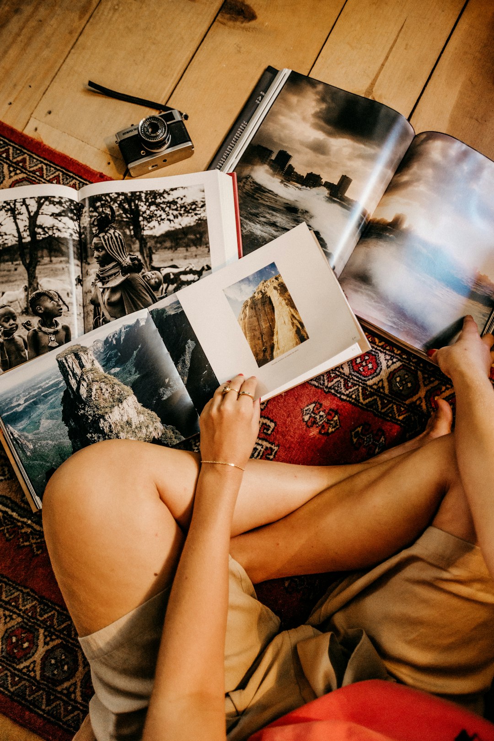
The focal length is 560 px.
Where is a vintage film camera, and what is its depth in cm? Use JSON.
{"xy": [151, 136], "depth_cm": 83.2}
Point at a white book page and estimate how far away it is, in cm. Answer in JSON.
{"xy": [303, 314], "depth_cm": 77.5}
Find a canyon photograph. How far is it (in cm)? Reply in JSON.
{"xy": [266, 314], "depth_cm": 78.4}
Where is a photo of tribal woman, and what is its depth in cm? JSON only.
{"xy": [142, 248], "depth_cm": 83.4}
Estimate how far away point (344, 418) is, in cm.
86.3
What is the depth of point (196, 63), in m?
0.896
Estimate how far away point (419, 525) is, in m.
0.679
